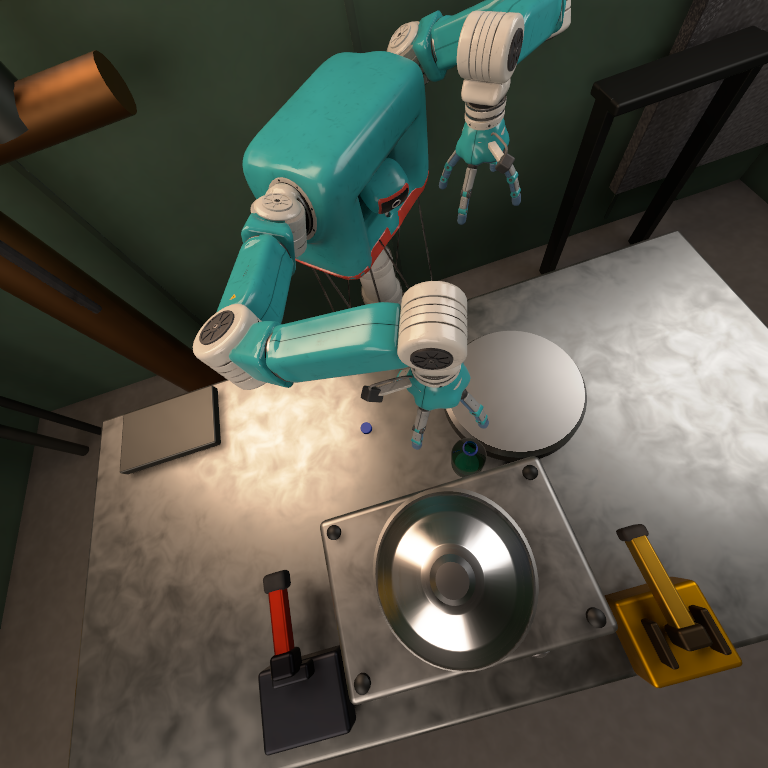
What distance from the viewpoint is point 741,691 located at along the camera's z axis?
1165 millimetres

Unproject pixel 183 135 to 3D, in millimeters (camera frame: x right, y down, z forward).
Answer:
(-642, -796, 1113)

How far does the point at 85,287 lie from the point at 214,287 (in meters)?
0.58

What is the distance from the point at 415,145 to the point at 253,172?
397mm

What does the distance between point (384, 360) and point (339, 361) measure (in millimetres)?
49

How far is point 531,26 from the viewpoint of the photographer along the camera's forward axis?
0.48m

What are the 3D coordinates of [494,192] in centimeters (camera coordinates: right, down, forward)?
(51.4, -89.1, 161.8)

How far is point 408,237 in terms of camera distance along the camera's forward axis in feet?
5.63

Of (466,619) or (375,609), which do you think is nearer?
(466,619)

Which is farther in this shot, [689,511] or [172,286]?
[172,286]

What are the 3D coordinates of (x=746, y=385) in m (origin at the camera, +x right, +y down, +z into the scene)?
(0.777, 0.003, 0.745)

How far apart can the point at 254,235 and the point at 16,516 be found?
2406 mm

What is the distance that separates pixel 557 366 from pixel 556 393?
0.07 metres

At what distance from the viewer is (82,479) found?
1.94 metres

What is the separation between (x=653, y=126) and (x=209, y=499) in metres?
2.12

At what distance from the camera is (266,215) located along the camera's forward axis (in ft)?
2.03

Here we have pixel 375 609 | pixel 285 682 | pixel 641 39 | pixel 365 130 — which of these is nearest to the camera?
pixel 375 609

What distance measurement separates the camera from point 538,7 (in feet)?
1.56

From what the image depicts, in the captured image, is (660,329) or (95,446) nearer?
(660,329)

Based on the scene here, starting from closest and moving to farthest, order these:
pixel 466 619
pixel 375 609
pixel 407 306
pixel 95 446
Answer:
pixel 407 306, pixel 466 619, pixel 375 609, pixel 95 446

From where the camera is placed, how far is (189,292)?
5.445 feet

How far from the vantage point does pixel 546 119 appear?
1.38m

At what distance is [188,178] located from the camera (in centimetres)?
122.6
